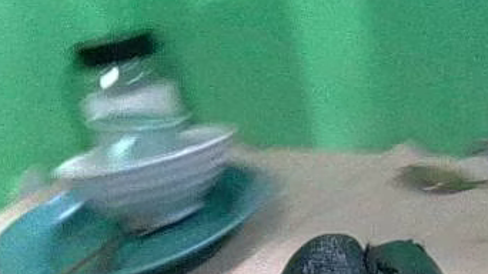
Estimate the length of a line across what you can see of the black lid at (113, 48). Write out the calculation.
Physical size ≈ 8.3 cm
Edges: (77, 57), (154, 40)
Size in the image = √((154 − 77)² + (57 − 40)²) = 79 px
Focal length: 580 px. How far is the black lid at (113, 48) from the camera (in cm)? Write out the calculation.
Distance from the camera = focal length × physical size / size in the image = 580 × 8.3 / 79 = 60.9 cm
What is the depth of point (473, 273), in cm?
37.1
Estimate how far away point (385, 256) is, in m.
0.085
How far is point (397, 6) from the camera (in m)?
0.525
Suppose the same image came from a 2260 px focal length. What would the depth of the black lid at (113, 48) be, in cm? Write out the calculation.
Distance from the camera = focal length × physical size / size in the image = 2260 × 8.3 / 79 = 237.4 cm
